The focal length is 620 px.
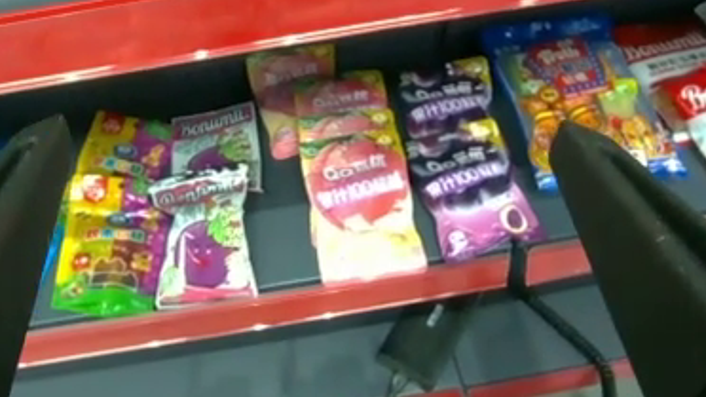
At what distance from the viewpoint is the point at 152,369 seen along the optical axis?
100.1 centimetres

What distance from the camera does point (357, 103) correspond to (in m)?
0.758

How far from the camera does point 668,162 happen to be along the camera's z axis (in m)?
0.730

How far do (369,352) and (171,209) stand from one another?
0.477m

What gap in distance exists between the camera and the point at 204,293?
64.1 centimetres

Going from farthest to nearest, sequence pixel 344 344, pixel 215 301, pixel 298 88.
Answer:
pixel 344 344 > pixel 298 88 > pixel 215 301

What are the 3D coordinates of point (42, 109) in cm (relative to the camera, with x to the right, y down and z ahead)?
(-39.7, -11.3, 75.3)

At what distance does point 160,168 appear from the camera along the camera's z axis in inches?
28.38

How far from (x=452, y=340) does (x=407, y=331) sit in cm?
7.6

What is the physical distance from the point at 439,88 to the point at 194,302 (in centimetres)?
39.0

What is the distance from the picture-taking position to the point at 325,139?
28.06 inches

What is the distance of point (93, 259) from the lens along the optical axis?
0.648 metres

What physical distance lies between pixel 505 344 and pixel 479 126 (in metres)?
0.464

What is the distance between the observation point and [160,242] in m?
0.681

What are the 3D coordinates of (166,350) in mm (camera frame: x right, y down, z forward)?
(-309, 253, 1015)

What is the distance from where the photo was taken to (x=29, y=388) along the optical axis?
968 mm

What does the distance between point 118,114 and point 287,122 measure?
0.215 metres

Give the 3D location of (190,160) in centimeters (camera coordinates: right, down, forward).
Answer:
(-19.3, -4.4, 72.6)

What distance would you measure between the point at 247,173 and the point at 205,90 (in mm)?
161

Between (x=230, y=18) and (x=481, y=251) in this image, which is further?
(x=481, y=251)

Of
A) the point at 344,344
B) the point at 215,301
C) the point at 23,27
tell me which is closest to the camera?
the point at 23,27

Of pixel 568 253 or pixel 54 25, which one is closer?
pixel 54 25

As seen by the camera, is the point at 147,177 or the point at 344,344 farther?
the point at 344,344
